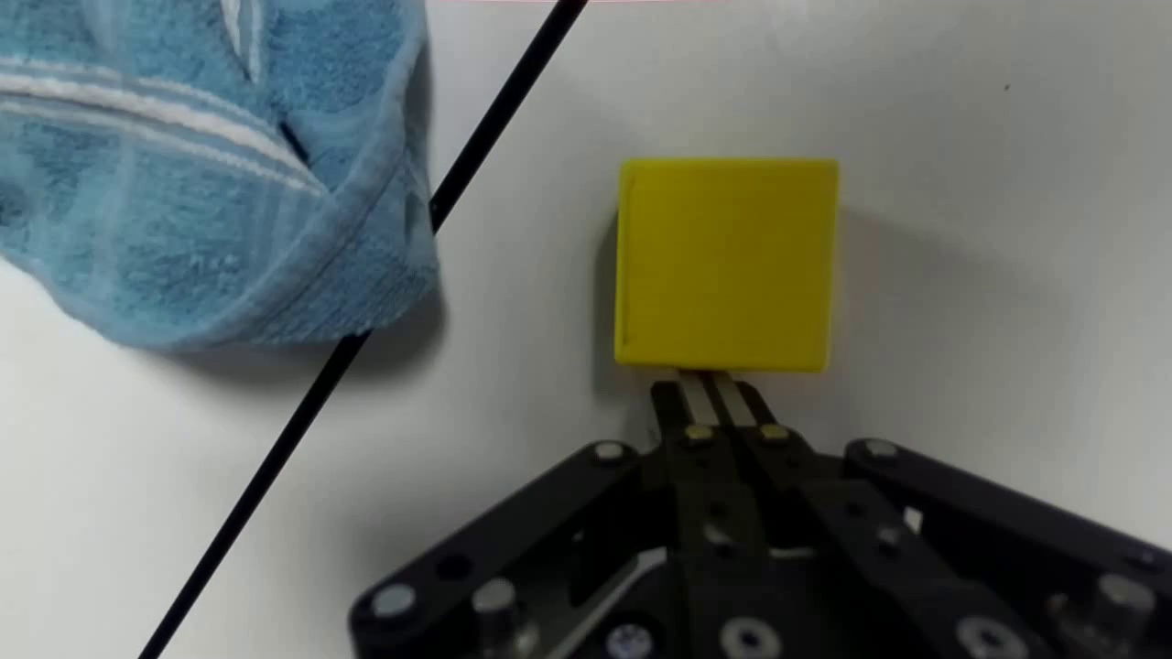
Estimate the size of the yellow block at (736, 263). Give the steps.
Actual size ≈ 5.0 cm
Edges: (618, 259), (831, 267)
Size in the image = sqrt((831 - 618)^2 + (267 - 259)^2) = 213 px
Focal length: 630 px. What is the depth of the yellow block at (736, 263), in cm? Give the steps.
Distance = focal length * actual size / size in the image = 630 * 5.0 / 213 = 14.8 cm
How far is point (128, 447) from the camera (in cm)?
22.3
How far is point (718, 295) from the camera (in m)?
0.15
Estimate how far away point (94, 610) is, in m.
0.23
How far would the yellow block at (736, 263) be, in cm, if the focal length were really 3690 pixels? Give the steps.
Distance = focal length * actual size / size in the image = 3690 * 5.0 / 213 = 86.6 cm
